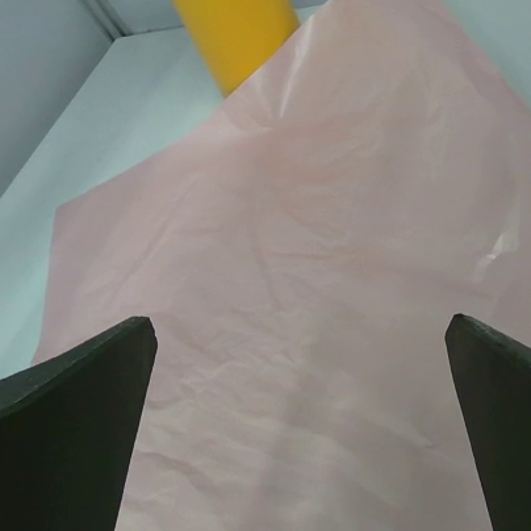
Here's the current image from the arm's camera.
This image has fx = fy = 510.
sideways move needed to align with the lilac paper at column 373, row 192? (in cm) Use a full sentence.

To be in line with the lilac paper at column 373, row 192, the fingertips should slide 6.8 cm to the right.

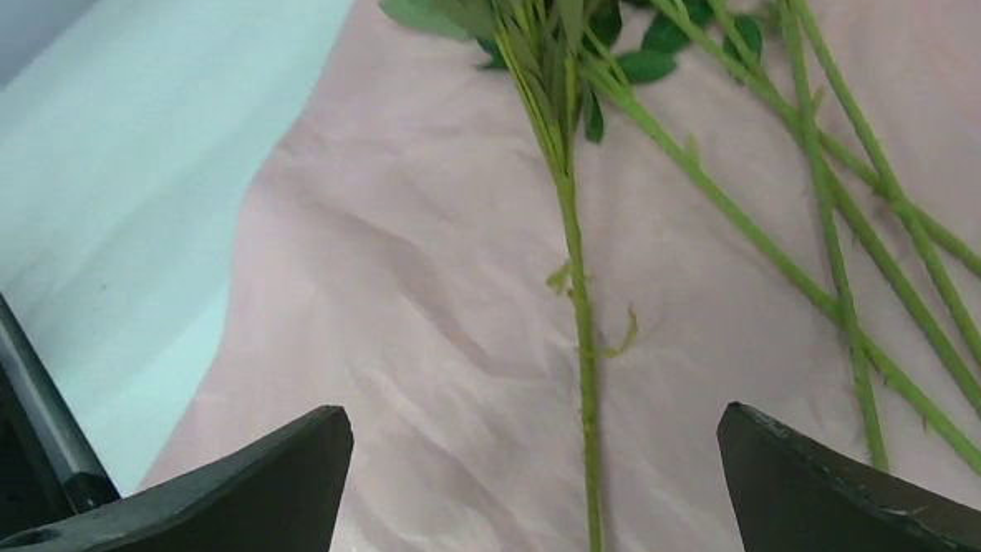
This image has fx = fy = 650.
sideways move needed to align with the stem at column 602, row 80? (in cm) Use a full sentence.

To be in line with the stem at column 602, row 80, the fingertips should slide 3.1 cm to the right.

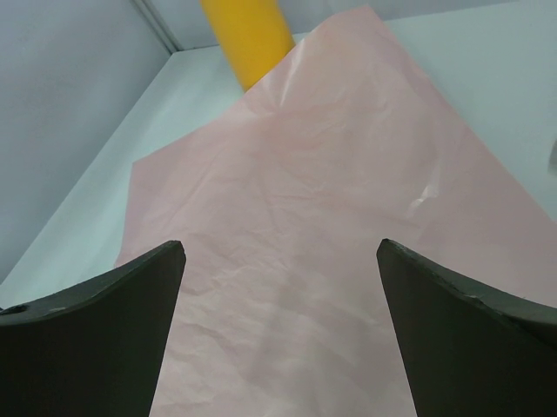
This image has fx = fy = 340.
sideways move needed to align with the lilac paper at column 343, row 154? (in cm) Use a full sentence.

To be in line with the lilac paper at column 343, row 154, the fingertips should slide 8.7 cm to the right.

